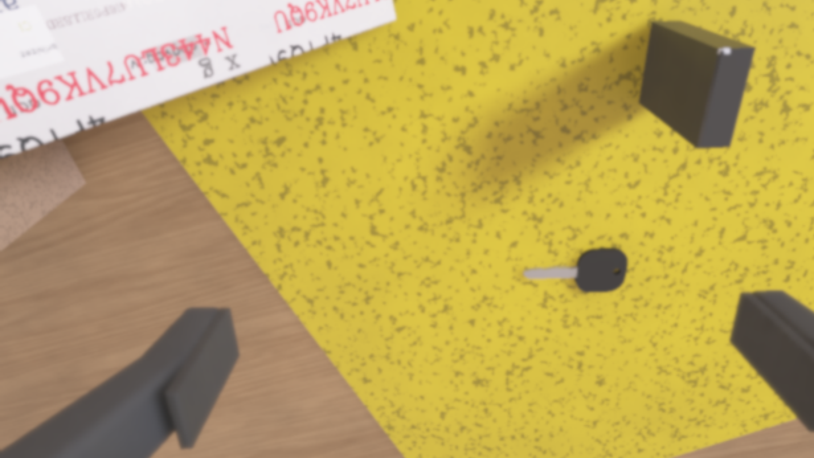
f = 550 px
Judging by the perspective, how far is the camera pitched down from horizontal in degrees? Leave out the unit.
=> 61
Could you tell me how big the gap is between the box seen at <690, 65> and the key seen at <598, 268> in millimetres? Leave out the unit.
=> 73
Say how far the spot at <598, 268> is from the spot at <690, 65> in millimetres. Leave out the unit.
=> 114
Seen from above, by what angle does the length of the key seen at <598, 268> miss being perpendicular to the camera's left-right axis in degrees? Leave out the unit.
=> 87
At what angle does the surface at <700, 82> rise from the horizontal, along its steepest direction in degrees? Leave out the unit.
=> 90
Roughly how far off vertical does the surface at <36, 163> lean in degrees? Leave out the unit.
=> 0
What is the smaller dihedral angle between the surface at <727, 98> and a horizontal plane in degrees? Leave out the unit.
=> 0
